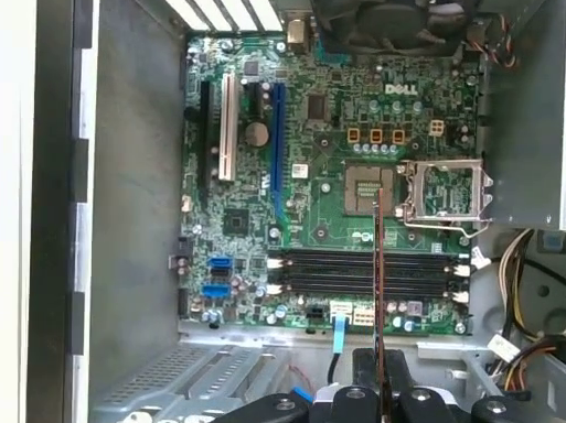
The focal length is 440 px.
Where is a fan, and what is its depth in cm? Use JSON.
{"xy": [397, 13], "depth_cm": 25.2}
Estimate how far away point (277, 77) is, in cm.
36.4
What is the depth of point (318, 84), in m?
0.363
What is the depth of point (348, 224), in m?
0.365
